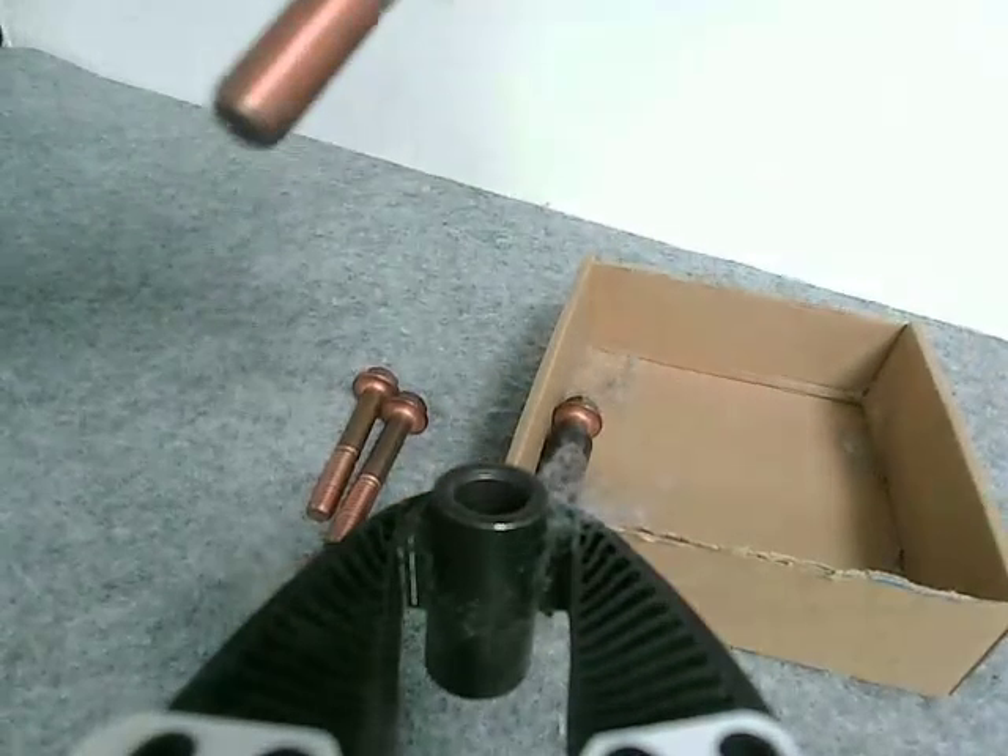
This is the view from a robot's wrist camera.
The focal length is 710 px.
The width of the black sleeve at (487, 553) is 2.4 centimeters.
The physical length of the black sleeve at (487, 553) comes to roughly 4.0 centimeters.
